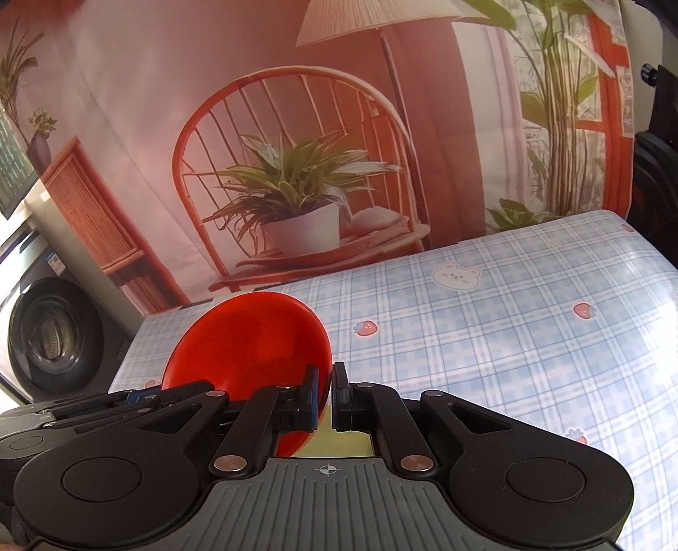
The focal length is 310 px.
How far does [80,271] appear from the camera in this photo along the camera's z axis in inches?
44.47

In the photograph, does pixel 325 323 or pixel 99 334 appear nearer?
pixel 325 323

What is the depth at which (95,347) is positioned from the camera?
3.701ft

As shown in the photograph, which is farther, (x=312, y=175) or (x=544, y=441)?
(x=312, y=175)

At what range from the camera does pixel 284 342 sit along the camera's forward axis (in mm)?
179

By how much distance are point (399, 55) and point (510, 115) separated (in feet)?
0.672

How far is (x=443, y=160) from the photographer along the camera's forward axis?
462 millimetres

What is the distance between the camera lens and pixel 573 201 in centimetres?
46.1

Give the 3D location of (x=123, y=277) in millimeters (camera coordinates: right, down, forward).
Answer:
(-476, -44, 646)

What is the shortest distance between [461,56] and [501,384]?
43.9 centimetres

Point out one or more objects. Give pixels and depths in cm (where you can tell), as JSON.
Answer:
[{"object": "bowl", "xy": [250, 339], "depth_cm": 18.6}, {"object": "washing machine", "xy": [46, 334]}, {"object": "pale green dish", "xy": [339, 441], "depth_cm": 27.7}]

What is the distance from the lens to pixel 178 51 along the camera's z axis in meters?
0.333

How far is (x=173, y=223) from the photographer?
55.6 cm

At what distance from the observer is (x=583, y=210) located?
1.516 feet

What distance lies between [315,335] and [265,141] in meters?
0.398

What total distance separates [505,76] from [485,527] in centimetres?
54.4

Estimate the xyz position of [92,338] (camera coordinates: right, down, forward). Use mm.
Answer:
(-1028, 188, 1125)
